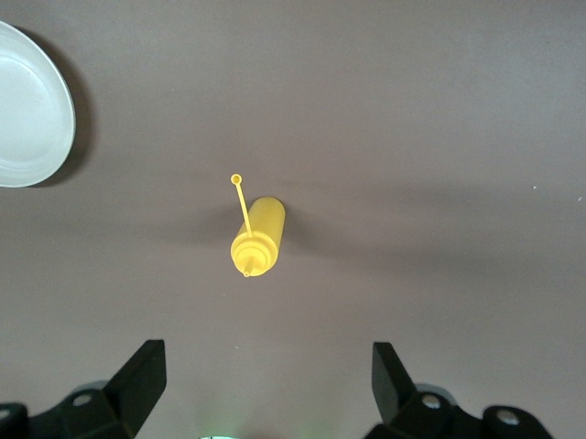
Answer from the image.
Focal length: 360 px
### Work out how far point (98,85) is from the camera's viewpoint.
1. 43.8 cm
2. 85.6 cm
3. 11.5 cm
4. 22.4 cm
1

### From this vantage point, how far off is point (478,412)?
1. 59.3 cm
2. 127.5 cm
1

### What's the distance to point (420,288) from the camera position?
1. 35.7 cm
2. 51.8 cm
2

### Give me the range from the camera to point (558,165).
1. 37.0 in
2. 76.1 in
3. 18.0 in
3

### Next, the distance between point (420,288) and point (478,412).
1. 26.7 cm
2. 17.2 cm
1

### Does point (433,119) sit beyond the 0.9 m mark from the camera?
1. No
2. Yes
1

